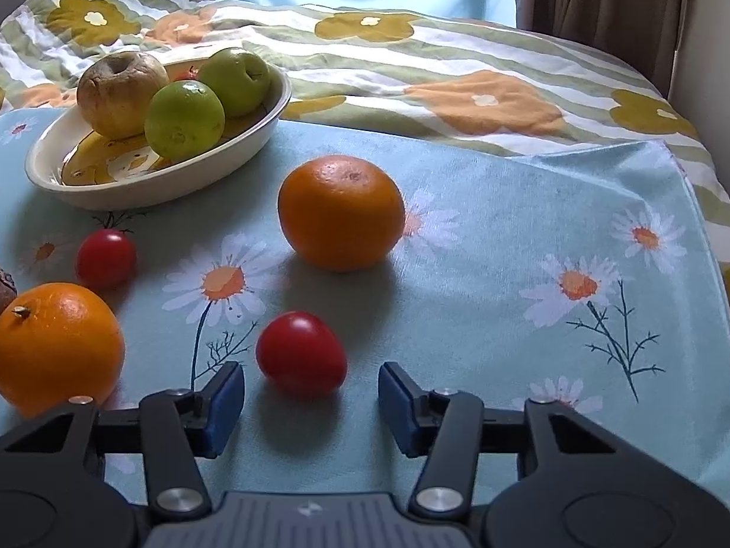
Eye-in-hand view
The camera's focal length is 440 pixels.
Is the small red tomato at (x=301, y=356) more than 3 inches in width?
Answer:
No
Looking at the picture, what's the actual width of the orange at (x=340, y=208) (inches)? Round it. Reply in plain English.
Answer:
To grasp the orange at (x=340, y=208), the gripper must open about 2 inches.
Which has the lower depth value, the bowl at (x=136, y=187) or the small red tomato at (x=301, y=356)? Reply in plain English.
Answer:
Between the bowl at (x=136, y=187) and the small red tomato at (x=301, y=356), the one that comes first in depth is the small red tomato.
